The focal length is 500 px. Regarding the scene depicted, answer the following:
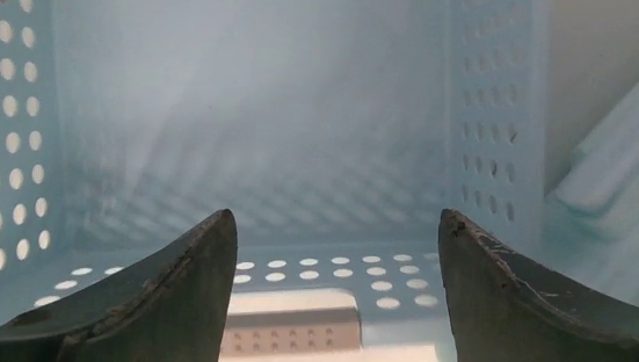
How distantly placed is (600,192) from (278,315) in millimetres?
182

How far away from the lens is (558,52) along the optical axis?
250mm

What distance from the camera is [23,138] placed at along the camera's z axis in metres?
0.222

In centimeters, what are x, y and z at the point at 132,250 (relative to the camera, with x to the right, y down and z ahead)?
(-9.3, 3.4, 25.5)

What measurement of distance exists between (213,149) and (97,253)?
0.078 metres

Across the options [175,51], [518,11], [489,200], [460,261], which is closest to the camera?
[460,261]

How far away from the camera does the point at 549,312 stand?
74 millimetres

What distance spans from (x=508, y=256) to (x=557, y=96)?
182 millimetres

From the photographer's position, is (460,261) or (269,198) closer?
(460,261)

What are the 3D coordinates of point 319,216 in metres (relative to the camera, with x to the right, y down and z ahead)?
(0.000, 0.018, 0.256)

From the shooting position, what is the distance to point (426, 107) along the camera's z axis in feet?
0.823

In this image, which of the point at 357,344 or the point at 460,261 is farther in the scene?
the point at 357,344

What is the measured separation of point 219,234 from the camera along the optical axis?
13.1cm

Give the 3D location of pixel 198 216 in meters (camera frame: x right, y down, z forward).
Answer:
(-0.060, 0.018, 0.254)

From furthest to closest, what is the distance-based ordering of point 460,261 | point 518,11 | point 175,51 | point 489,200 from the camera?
point 175,51
point 489,200
point 518,11
point 460,261

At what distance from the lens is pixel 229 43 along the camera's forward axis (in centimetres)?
24.3

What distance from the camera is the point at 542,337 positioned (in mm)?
72

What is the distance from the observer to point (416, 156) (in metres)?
0.254

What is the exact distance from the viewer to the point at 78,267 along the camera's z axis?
0.238 m

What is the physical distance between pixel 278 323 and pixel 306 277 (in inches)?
1.24

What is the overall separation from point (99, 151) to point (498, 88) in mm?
190

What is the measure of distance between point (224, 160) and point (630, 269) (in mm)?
225

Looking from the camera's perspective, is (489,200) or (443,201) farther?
(443,201)
